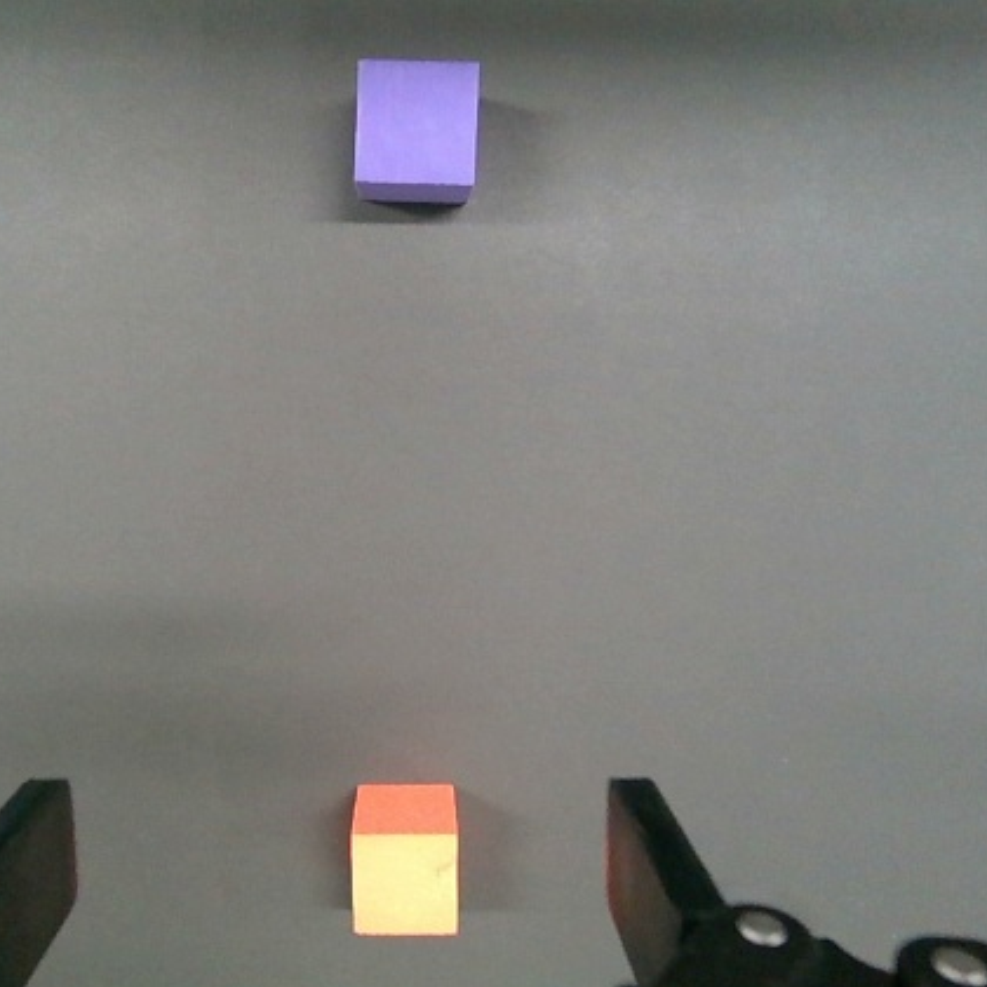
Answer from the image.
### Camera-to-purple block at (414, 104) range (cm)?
About 46.2cm.

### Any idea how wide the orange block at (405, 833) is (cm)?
About 6.0cm.

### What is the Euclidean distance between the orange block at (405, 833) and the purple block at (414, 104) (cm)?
About 39.5cm.

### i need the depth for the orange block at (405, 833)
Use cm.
About 51.5cm.

